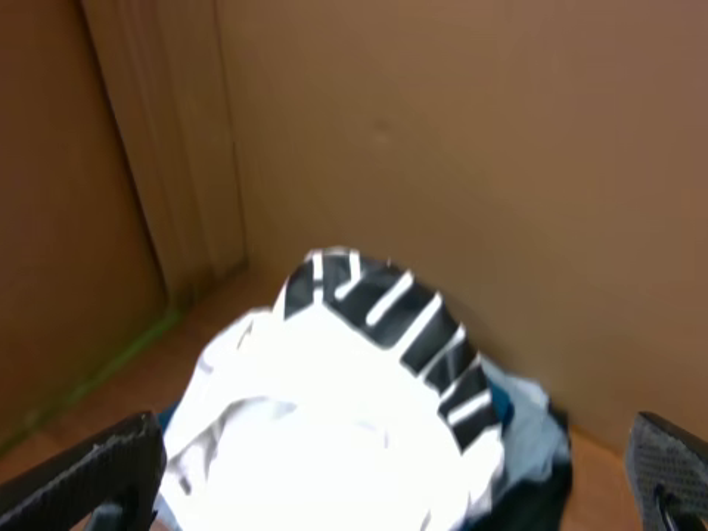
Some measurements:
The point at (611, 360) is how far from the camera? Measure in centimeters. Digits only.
38.3
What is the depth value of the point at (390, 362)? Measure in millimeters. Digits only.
330
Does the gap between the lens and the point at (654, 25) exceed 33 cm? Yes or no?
no
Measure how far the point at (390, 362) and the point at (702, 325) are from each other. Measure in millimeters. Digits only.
223
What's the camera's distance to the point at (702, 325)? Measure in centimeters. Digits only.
31.4
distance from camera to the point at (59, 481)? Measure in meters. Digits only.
0.071
